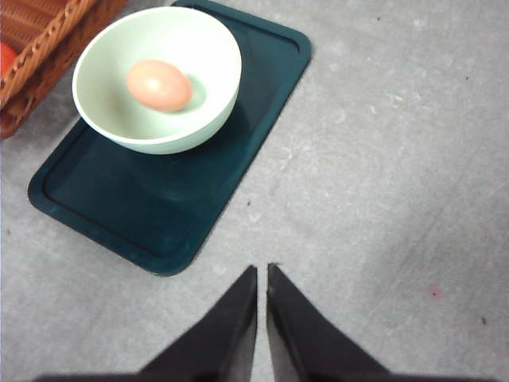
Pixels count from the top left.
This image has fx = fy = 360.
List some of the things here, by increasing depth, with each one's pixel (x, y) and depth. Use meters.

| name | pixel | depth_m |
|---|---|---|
| brown wicker basket | [48, 36] | 0.300 |
| dark green tray | [156, 212] | 0.303 |
| brown egg | [160, 85] | 0.304 |
| light green bowl | [194, 40] | 0.321 |
| red round object | [8, 56] | 0.323 |

